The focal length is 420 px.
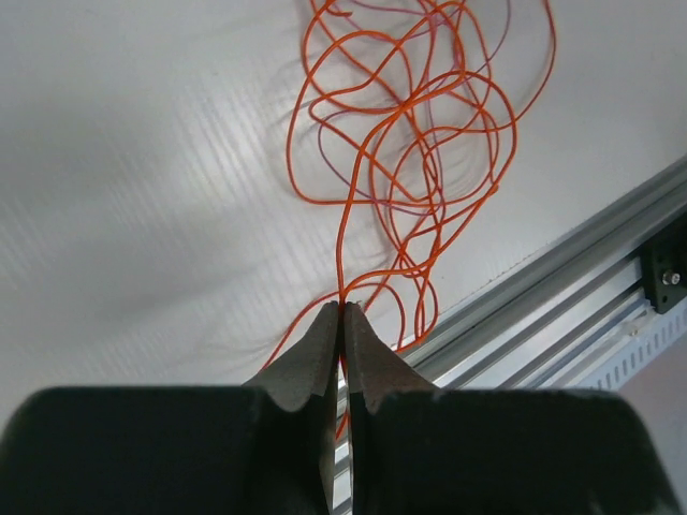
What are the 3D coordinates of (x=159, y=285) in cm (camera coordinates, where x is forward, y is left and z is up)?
(19.6, 8.7, -1.0)

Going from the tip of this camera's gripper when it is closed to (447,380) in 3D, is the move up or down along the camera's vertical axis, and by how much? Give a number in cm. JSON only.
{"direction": "down", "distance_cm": 6.1}

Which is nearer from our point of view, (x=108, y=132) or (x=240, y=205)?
(x=108, y=132)

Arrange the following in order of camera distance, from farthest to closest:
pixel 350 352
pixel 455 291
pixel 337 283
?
pixel 455 291
pixel 337 283
pixel 350 352

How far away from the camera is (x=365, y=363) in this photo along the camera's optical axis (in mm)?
90

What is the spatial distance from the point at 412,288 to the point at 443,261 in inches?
1.05

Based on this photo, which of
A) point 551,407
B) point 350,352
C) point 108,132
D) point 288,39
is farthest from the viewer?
point 288,39

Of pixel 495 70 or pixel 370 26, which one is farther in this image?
pixel 495 70

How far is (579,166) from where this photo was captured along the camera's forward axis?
0.977 feet

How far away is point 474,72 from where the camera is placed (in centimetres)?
24.3

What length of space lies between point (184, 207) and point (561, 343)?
29.4 centimetres

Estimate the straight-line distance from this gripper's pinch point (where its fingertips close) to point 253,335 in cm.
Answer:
8.7

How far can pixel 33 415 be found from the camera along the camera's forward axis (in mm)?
32

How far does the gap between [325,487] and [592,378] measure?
366mm

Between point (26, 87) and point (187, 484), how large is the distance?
192 mm

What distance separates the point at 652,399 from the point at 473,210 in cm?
31.1

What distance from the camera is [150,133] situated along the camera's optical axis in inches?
7.14

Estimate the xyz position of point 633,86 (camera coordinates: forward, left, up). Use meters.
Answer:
(0.304, -0.211, 0.130)

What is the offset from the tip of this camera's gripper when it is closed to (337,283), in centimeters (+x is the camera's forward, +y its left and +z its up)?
(8.5, 0.3, 0.6)

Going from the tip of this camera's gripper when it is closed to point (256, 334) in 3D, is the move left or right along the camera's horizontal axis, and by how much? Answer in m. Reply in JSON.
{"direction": "left", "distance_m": 0.045}

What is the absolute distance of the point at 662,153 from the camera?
0.336 m

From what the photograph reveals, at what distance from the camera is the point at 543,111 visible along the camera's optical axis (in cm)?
27.2

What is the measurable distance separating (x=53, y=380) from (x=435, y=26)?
0.846 ft

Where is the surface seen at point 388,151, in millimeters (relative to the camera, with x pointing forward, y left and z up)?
(231, -23, 62)

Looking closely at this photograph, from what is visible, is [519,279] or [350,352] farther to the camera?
[519,279]

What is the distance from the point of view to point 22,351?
178 millimetres

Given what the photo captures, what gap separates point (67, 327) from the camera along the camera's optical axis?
0.183m
